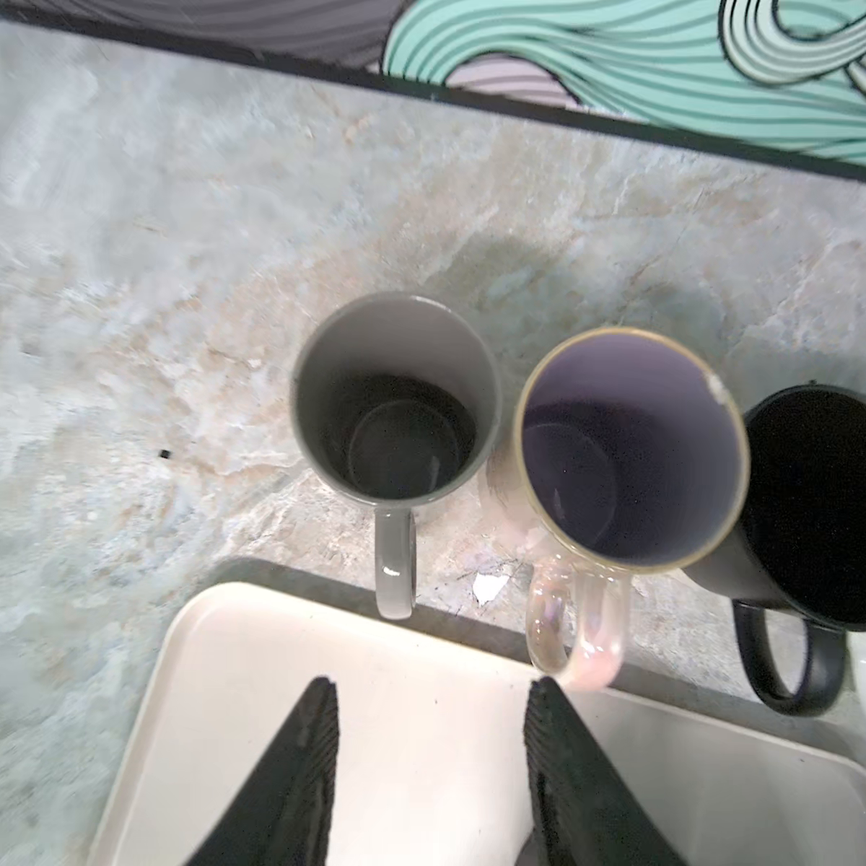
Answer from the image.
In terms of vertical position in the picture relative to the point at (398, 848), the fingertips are further up.
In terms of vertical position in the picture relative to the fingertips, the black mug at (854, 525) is further up.
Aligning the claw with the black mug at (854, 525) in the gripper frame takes 19.0 cm right and 4.5 cm down.
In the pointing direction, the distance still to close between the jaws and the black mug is 11.5 cm.
